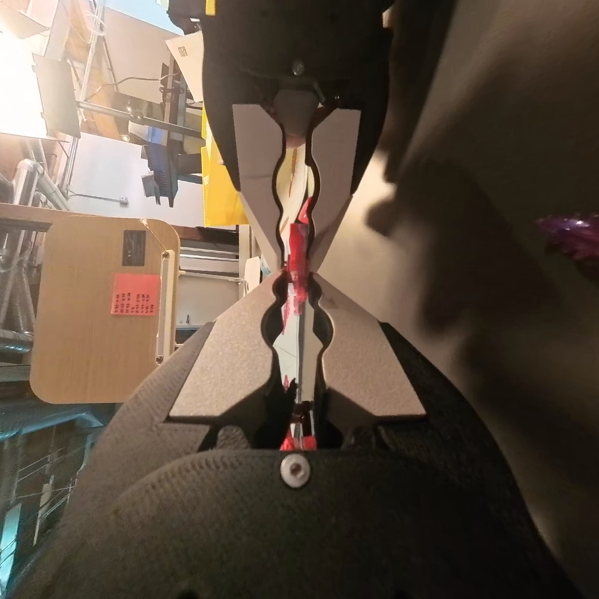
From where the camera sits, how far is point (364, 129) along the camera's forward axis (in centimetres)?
13.2

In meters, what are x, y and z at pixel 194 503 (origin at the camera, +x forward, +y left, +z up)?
(0.045, 0.019, -0.037)

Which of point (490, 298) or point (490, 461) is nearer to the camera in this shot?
point (490, 461)

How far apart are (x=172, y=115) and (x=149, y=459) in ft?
8.872

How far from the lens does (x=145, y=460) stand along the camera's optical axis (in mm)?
55

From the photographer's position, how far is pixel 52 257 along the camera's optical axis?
1.516 ft

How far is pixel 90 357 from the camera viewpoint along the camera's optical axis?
45.2cm

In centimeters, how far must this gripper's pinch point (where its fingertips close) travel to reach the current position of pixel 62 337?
52.6

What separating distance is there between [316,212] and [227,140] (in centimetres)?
6.0

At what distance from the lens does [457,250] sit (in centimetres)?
11.6

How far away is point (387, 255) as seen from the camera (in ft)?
0.521

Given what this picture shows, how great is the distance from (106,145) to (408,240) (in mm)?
6534

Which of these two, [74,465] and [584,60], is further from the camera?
[74,465]

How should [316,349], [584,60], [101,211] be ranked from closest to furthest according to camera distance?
[584,60]
[316,349]
[101,211]

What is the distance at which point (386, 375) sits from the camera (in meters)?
0.075

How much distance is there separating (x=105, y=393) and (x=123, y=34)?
6981mm

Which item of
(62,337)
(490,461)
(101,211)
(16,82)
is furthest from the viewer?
(101,211)

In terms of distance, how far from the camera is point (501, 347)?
0.321ft

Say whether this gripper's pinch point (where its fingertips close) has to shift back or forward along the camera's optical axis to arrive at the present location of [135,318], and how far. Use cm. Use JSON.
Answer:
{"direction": "forward", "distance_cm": 31.4}

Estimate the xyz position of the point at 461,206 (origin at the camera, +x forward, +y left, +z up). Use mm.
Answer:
(115, -75, 43)

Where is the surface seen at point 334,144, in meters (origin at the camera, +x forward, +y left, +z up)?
(0.135, -0.019, 0.083)

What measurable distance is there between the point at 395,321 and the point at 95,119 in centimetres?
695.9

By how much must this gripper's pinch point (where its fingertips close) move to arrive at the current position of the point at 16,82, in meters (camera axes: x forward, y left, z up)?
(0.470, 0.701, 0.522)

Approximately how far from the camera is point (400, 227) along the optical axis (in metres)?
0.150

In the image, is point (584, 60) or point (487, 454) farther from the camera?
point (584, 60)

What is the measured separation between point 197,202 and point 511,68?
17.410 ft

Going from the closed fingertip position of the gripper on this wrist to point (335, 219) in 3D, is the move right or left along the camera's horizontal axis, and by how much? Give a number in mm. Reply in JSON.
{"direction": "right", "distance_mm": 21}
